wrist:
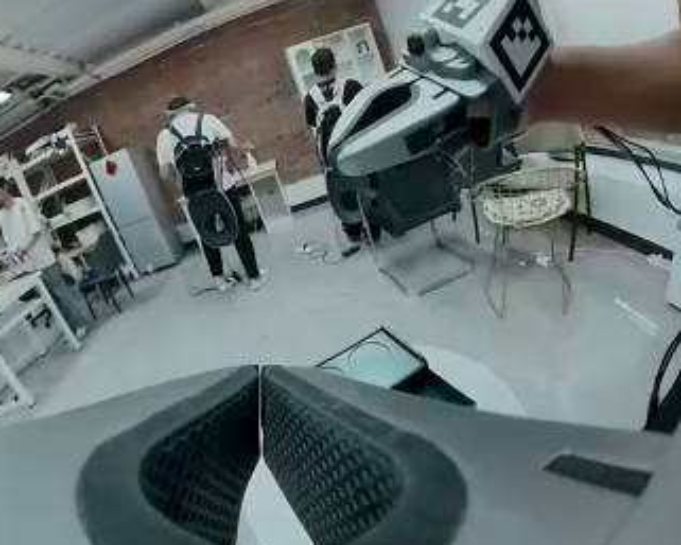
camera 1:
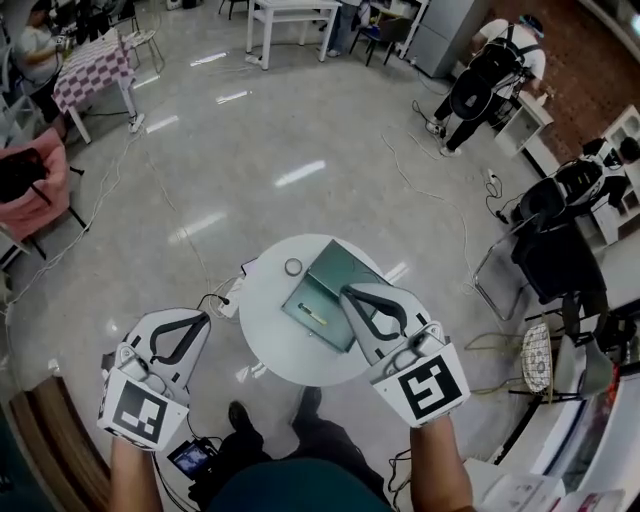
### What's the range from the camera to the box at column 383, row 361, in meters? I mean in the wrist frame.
Around 0.75 m.

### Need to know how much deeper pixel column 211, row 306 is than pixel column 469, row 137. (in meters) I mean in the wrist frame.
The gap is 2.60 m.

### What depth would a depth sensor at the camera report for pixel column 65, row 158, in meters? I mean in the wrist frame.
Around 3.26 m.

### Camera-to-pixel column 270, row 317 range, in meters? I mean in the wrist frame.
About 2.52 m from the camera.

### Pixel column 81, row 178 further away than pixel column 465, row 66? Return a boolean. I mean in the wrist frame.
true

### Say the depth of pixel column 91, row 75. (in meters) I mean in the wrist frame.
I'd estimate 2.70 m.

